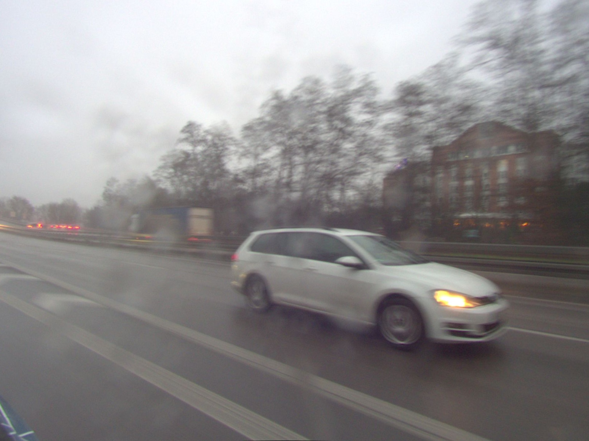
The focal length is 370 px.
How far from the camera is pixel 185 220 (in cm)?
3965

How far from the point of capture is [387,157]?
34.2 metres

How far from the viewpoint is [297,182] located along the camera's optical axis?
39919 mm

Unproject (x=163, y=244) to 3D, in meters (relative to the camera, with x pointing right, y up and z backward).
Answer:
(-8.07, -1.46, -22.53)

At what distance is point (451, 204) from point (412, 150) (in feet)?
19.4

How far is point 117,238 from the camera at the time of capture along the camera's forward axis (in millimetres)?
28716

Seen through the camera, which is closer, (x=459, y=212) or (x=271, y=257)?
(x=271, y=257)

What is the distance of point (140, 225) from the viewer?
4791 cm

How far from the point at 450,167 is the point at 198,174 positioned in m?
37.6

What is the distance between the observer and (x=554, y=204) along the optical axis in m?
23.9

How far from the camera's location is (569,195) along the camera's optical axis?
2858 cm

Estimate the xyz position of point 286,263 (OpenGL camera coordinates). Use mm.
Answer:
(-117, -657, -5746)

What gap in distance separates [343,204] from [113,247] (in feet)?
77.8

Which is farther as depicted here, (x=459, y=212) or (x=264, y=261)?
(x=459, y=212)

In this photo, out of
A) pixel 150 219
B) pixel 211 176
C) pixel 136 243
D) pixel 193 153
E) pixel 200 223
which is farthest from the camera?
pixel 193 153

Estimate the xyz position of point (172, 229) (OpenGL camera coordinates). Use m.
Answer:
(-13.85, -0.99, -41.42)

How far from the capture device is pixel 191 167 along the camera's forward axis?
5969 cm

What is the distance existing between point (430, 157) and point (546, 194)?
13566mm

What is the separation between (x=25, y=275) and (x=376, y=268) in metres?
10.3

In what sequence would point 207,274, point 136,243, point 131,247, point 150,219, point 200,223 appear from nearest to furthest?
point 207,274 < point 136,243 < point 131,247 < point 200,223 < point 150,219

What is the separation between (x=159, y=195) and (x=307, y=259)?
7317 centimetres

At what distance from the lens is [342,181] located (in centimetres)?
3576
